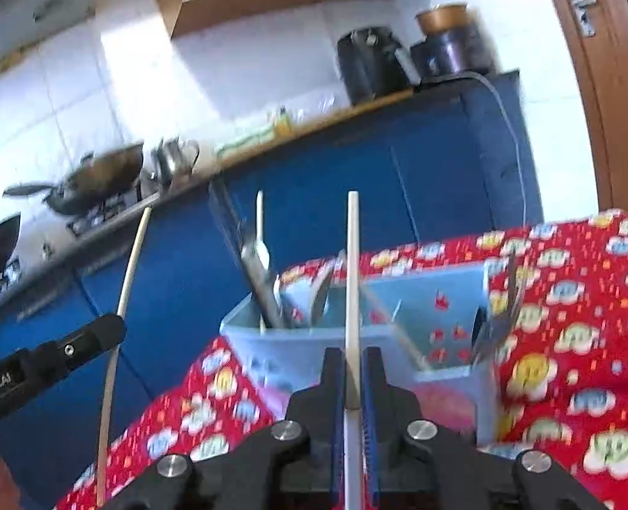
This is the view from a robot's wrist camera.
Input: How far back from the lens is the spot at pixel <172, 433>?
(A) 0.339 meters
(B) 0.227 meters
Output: (A) 0.339 meters
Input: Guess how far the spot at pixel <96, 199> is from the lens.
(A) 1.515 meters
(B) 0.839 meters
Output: (B) 0.839 meters
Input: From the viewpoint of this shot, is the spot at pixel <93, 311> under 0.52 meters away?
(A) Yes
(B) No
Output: (B) No
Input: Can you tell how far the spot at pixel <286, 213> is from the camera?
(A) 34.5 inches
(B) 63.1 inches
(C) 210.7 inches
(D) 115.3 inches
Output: (A) 34.5 inches
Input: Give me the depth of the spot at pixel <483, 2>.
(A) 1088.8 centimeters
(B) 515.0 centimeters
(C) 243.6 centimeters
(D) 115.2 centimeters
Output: (D) 115.2 centimeters
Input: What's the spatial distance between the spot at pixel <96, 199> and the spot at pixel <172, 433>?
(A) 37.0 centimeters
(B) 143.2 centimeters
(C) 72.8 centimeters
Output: (C) 72.8 centimeters
